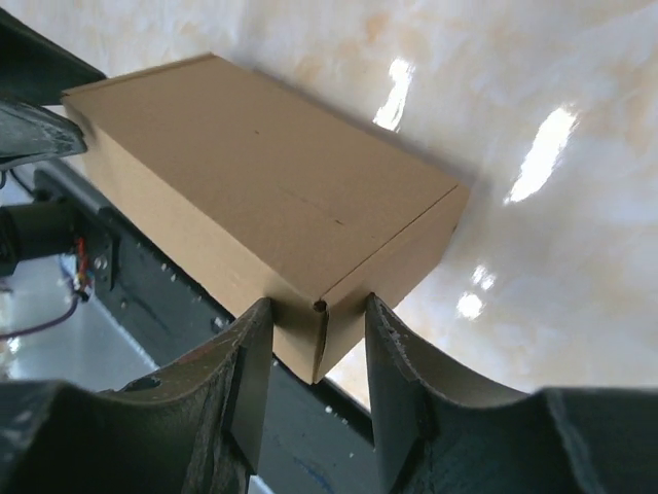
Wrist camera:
Measure the width of the box from the image. -> ~0.105 m
From the camera, how far is the box? -> ~0.155 m
